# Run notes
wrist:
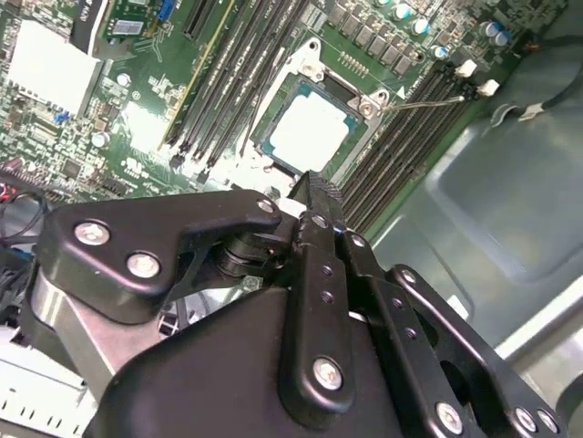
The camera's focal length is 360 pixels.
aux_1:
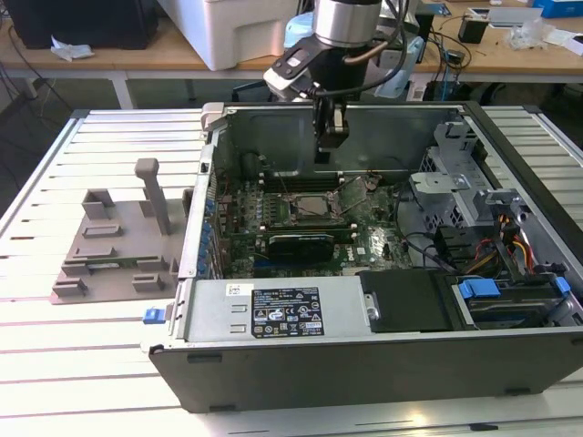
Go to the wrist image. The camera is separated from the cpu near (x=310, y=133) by 24.6 centimetres.
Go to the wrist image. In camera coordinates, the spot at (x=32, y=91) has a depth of 23.1 centimetres.
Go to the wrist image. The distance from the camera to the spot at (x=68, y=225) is 7.0 centimetres.
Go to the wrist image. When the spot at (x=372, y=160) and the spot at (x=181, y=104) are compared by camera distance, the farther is the spot at (x=372, y=160).
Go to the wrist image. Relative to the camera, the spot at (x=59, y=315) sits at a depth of 7.0 centimetres.
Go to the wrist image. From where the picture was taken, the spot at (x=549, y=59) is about 21.3 centimetres away.
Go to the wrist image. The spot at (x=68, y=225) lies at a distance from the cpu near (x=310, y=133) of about 19.4 centimetres.
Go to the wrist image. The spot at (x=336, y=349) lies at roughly 7.1 centimetres from the camera.
